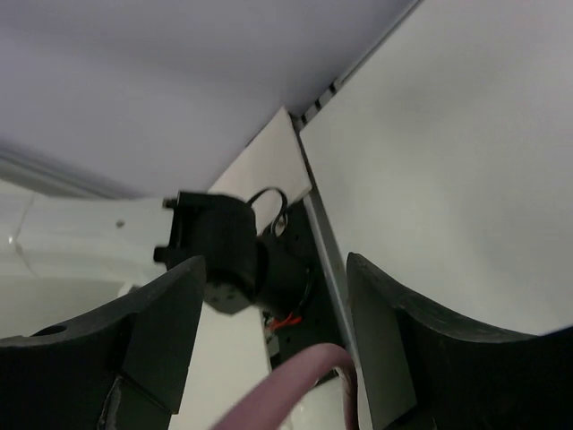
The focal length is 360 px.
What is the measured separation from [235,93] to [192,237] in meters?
0.310

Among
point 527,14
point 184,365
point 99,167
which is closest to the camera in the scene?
point 184,365

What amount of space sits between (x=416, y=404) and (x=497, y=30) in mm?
331

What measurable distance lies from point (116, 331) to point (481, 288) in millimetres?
229

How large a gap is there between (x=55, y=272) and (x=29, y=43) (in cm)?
32.4

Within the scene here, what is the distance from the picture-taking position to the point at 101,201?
10.58 inches

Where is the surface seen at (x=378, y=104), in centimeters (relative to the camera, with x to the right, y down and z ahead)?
(9.7, -12.1, 37.9)

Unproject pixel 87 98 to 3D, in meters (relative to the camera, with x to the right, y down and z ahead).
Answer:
(-0.275, -0.162, 0.479)

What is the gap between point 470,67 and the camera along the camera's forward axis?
0.301 metres

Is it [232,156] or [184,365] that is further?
[232,156]

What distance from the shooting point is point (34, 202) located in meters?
0.252

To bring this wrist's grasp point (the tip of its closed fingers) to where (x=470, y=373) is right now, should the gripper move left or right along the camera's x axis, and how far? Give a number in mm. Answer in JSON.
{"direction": "right", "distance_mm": 31}

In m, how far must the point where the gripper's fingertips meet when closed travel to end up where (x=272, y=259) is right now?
0.172

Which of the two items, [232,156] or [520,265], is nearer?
[520,265]

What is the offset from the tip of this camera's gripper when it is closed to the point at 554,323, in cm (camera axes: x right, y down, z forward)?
(15.4, 4.0, 4.7)

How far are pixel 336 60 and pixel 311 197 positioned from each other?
0.210 m

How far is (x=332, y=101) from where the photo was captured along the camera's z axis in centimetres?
44.9

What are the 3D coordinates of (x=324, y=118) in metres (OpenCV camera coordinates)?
(0.046, -0.126, 0.449)

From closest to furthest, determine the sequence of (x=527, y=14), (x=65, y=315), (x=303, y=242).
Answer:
(x=527, y=14) < (x=303, y=242) < (x=65, y=315)

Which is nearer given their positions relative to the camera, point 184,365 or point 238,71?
point 184,365

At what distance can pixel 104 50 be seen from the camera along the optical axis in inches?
17.26

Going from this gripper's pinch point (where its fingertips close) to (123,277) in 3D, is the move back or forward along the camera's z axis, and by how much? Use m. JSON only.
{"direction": "forward", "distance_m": 0.116}

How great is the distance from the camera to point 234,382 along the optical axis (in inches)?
15.76

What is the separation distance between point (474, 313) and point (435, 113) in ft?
0.582

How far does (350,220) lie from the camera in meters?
0.349

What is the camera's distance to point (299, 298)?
338 millimetres

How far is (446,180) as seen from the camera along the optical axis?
0.923 feet
